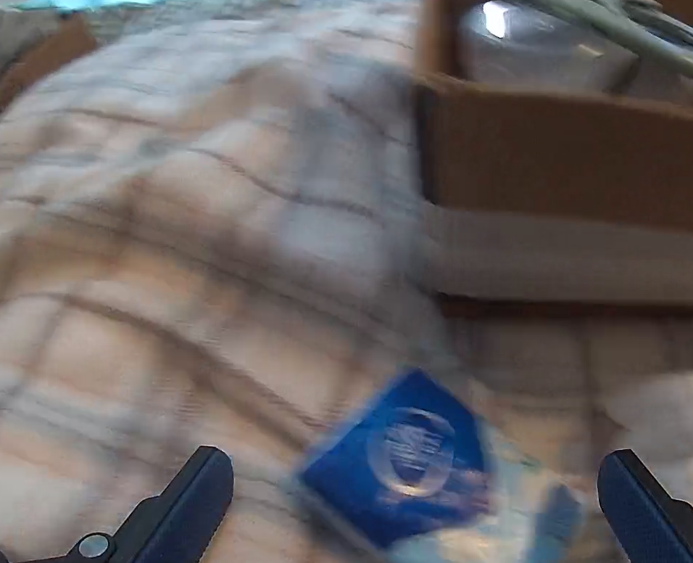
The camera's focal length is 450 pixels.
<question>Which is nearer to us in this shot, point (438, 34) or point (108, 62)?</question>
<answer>point (438, 34)</answer>
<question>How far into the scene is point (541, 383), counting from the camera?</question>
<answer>about 15.6 cm</answer>
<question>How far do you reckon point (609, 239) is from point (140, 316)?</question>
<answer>about 15.7 cm</answer>
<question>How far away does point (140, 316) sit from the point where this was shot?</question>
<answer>about 14.2 cm</answer>
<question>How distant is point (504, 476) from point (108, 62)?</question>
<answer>about 43.0 cm</answer>
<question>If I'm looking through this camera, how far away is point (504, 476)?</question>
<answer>about 10.8 cm</answer>
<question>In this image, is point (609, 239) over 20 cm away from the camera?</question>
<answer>no</answer>
